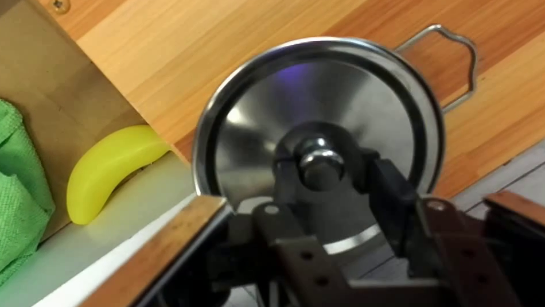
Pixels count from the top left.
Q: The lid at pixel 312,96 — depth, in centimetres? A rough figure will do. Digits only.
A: 16
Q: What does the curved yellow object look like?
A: A banana
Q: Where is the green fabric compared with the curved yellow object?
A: The green fabric is to the left of the curved yellow object.
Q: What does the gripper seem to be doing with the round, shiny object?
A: Grasping a lid by its knob
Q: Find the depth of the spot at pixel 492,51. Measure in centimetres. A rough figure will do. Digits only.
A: 19
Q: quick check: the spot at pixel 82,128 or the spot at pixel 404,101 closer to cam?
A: spot at pixel 404,101
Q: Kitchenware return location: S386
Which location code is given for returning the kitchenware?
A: S386
